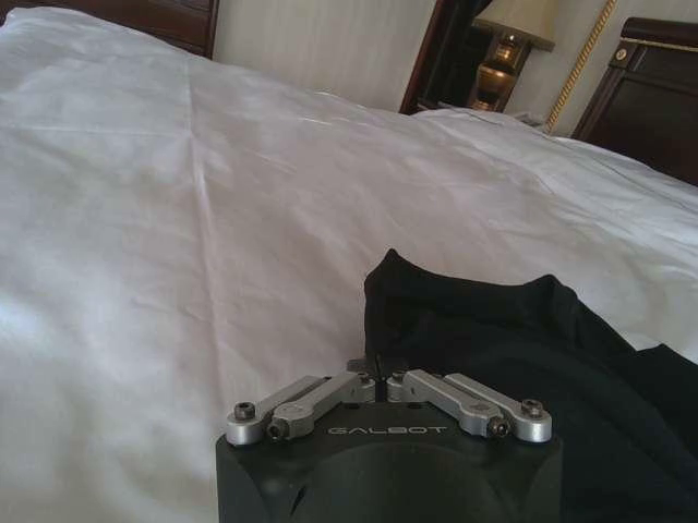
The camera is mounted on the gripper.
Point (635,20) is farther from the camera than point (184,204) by 143.1 centimeters.
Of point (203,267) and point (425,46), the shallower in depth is point (203,267).
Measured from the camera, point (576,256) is 62.4 centimeters away.
